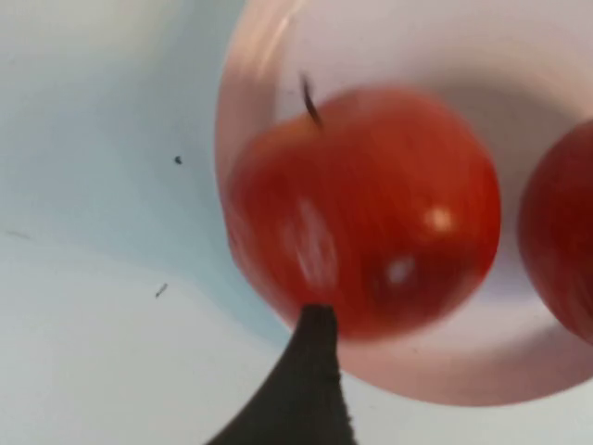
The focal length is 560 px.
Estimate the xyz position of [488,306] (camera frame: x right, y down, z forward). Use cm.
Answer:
(7.7, 2.8, 22.3)

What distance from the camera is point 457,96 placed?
217 millimetres

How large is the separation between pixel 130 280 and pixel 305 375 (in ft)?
0.497

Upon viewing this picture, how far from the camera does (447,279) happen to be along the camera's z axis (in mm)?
151

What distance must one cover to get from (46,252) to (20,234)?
0.012 meters

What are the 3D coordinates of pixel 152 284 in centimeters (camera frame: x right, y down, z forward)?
(-5.5, 1.9, 22.2)

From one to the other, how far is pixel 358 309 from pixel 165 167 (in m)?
0.106

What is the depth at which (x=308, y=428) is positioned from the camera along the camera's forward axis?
71mm

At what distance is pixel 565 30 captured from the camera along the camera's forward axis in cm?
21.5

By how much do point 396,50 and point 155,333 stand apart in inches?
5.66

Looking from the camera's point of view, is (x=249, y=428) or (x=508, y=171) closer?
(x=249, y=428)

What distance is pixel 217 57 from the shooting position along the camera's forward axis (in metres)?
0.214

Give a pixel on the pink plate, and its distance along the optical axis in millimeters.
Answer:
[417,46], 214 millimeters

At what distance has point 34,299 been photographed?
0.221 m

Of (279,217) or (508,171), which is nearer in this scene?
(279,217)

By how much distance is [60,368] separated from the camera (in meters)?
0.224

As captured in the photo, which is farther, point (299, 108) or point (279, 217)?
point (299, 108)

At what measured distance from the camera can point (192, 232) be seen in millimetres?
220
